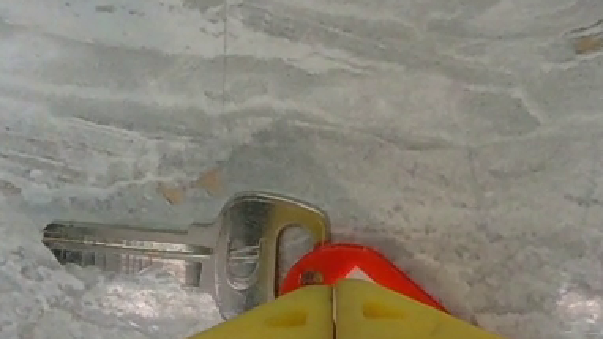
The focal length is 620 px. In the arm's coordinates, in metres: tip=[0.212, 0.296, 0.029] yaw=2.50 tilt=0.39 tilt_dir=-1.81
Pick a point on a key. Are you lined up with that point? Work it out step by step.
Key: at (191, 248)
Going straight down, the gripper lands at: (342, 290)
Error right in the image ≈ -0.028 m
Error up in the image ≈ 0.004 m
Image right, in the arm's axes = (cos(yaw), sin(yaw)) = (cos(2.50), sin(2.50)) = (-0.801, 0.598)
Image up, in the arm's axes = (-sin(yaw), cos(yaw)) = (-0.598, -0.801)
Move = error right · image right + error up · image up = -0.028 · (-0.801, 0.598) + 0.004 · (-0.598, -0.801) = (0.020, -0.020) m
Goal = tip + move = (0.212, 0.296) + (0.020, -0.020) = (0.232, 0.276) m
Distance to move = √(0.020² + (-0.020)²) = 0.028 m
Lined up (within 0.02 m)? 0.028 ≥ 0.02, so no
